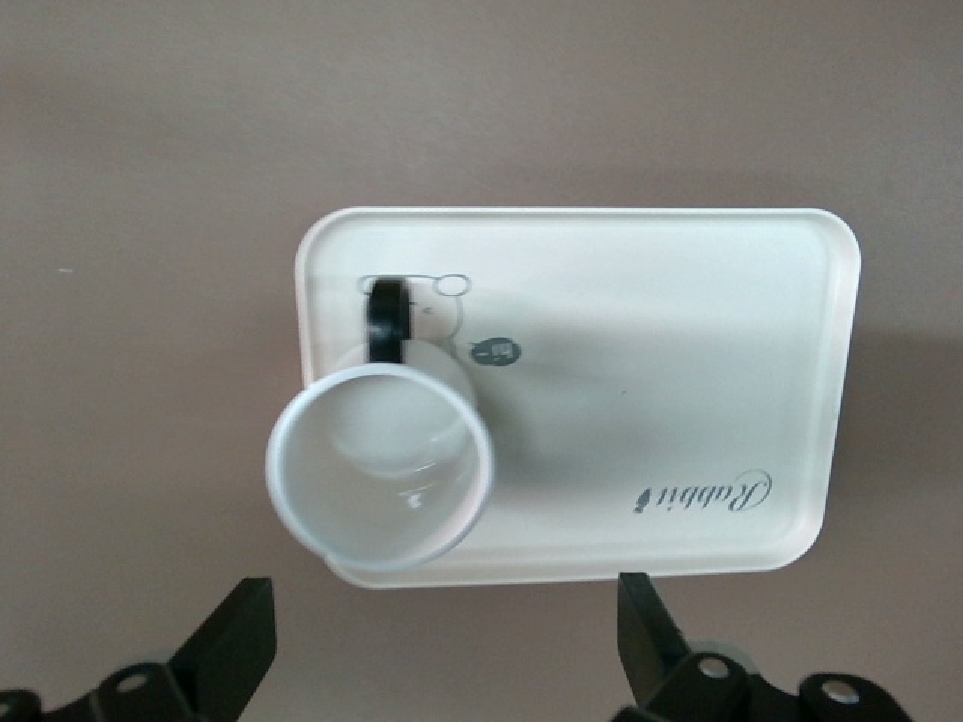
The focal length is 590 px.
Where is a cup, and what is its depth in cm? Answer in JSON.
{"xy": [379, 465], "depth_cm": 33.6}
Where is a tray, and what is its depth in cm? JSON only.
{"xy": [653, 352], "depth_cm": 33.2}
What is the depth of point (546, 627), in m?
0.371
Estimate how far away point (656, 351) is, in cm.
33.2
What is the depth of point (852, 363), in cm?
34.2
